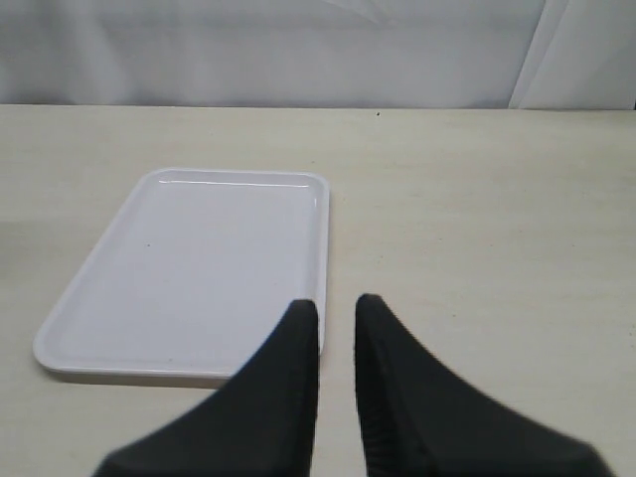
front-most of the spot at (15, 284), the spot at (314, 109):
spot at (15, 284)
Distance (the spot at (506, 100), the spot at (232, 84)) (centimetres):
39.3
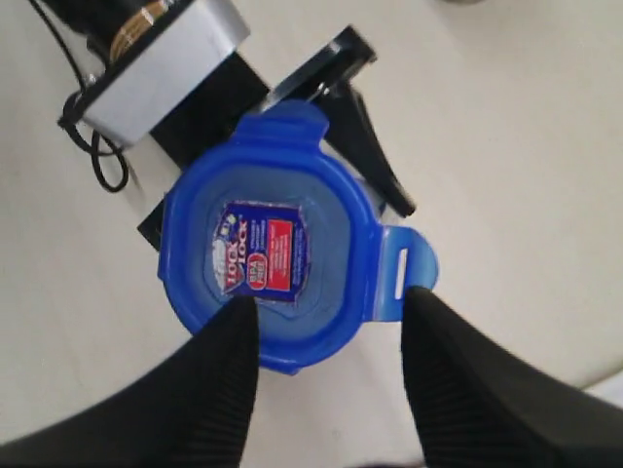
Distance (the spot at (380, 448), the spot at (280, 29)) (centimetres):
31.6
